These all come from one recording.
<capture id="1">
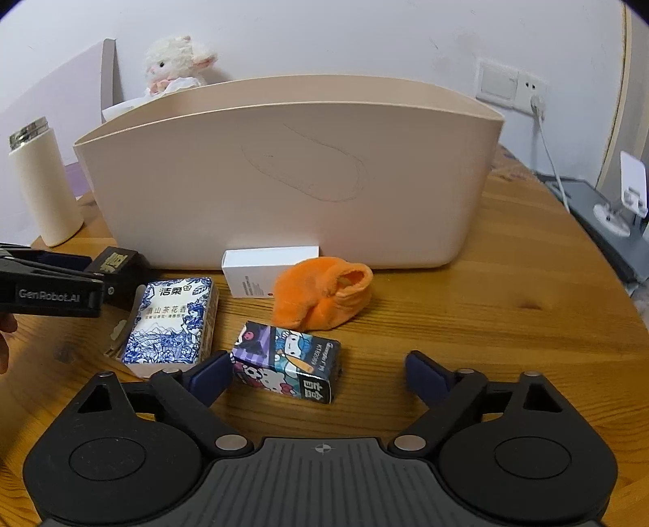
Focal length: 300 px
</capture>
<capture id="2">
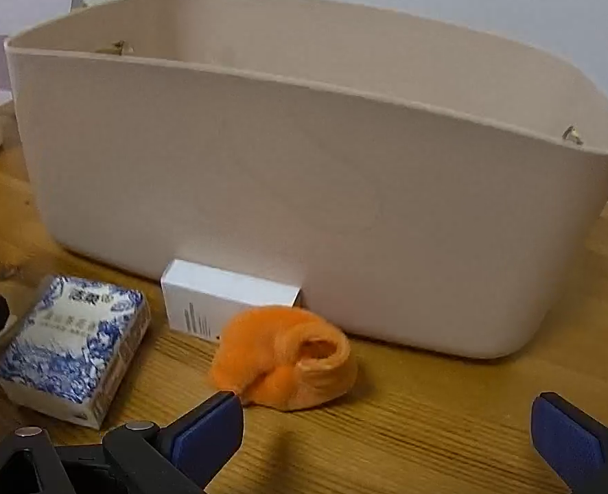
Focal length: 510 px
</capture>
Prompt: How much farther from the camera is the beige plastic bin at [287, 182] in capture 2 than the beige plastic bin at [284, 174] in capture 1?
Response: 3.4 centimetres

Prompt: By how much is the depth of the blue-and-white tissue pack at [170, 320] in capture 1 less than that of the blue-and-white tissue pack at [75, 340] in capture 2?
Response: 3.6 centimetres

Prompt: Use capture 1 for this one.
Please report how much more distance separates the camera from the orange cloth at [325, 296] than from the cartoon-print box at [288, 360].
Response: 2.5 centimetres

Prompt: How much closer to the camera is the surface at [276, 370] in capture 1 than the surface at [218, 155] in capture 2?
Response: 5.2 centimetres

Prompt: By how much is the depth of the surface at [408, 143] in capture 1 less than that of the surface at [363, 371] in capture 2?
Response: 8.0 centimetres

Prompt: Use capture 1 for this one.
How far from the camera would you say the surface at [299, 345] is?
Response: 12.8 centimetres

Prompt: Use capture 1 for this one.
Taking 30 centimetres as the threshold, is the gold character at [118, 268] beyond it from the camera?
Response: no

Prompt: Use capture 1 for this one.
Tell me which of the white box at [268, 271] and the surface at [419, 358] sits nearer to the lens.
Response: the surface at [419, 358]

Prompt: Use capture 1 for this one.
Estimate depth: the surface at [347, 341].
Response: 16.5 centimetres

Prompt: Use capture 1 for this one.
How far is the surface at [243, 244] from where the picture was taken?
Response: 17.6 centimetres

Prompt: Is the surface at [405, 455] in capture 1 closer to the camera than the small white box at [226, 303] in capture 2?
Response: yes

